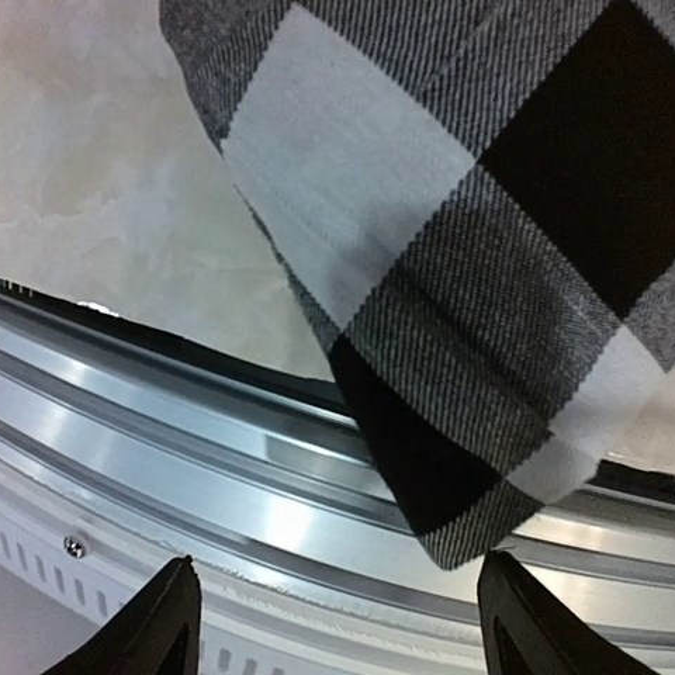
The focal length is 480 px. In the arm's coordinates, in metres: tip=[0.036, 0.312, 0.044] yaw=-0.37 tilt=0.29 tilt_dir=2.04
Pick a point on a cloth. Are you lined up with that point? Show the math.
Cloth: at (515, 200)
Going straight down, the gripper lands at: (364, 505)
Error right in the picture ~ 0.029 m
Error up in the picture ~ 0.077 m
Picture right, in the arm's axes = (cos(yaw), sin(yaw)) = (cos(-0.37), sin(-0.37)) = (0.932, -0.362)
Picture up, in the arm's axes = (-sin(yaw), cos(yaw)) = (0.362, 0.932)
Move = error right * picture right + error up * picture up = 0.029 * (0.932, -0.362) + 0.077 * (0.362, 0.932) = (0.055, 0.061) m
Target = tip + move = (0.036, 0.312) + (0.055, 0.061) = (0.091, 0.373) m
Length of the move = sqrt(0.055**2 + 0.061**2) = 0.082 m
Lined up (within 0.02 m)? 0.082 >= 0.02, so no
